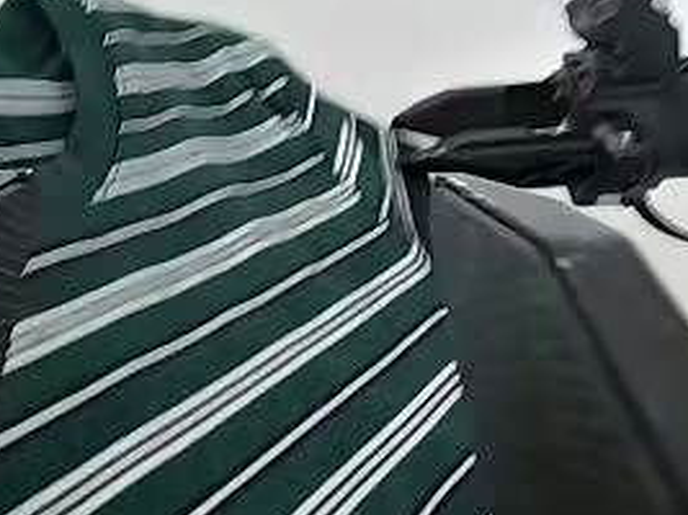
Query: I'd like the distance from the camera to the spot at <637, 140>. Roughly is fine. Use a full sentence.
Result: Along the camera's viewing axis, the spot at <637, 140> is 33 centimetres out.
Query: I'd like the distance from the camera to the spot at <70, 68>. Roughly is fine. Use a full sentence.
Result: Along the camera's viewing axis, the spot at <70, 68> is 25 centimetres out.
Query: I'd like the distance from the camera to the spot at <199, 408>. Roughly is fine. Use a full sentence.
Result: Along the camera's viewing axis, the spot at <199, 408> is 21 centimetres out.
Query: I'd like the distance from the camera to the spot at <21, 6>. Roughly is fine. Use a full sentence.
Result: Along the camera's viewing axis, the spot at <21, 6> is 25 centimetres out.
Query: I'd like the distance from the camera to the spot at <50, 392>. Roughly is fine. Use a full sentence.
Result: Along the camera's viewing axis, the spot at <50, 392> is 18 centimetres out.
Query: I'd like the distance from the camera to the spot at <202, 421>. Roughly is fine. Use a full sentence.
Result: Along the camera's viewing axis, the spot at <202, 421> is 20 centimetres out.
